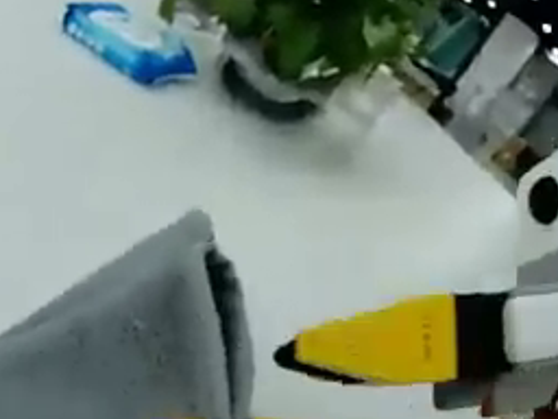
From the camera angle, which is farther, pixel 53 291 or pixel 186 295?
pixel 53 291

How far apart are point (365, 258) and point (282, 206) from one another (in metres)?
0.108

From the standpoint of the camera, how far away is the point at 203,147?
1.563ft

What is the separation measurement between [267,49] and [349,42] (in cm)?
10.3

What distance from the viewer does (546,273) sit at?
0.620 ft

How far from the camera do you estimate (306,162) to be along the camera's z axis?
0.600m

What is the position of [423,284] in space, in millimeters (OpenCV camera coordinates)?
(175, 88, 532)

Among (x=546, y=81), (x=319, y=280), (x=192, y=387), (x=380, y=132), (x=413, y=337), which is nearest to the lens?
(x=192, y=387)

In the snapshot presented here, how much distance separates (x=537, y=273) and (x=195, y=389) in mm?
169

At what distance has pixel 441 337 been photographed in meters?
0.129

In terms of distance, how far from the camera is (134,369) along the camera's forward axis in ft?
0.368

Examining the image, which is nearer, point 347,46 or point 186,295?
point 186,295

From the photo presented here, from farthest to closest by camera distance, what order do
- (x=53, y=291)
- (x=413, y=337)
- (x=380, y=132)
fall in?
(x=380, y=132)
(x=53, y=291)
(x=413, y=337)

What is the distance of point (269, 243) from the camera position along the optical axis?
0.411m

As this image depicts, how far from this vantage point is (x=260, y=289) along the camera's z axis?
0.355 metres

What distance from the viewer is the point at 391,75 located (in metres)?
0.639

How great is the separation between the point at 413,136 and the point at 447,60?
772mm

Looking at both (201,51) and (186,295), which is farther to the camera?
(201,51)

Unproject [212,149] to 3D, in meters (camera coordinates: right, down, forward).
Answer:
(-0.069, -0.064, 0.483)

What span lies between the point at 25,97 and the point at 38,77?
47mm

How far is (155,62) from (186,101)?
61 millimetres

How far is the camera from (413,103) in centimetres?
163.3

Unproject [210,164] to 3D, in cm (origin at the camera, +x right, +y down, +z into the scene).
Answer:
(-6.8, -4.5, 45.6)
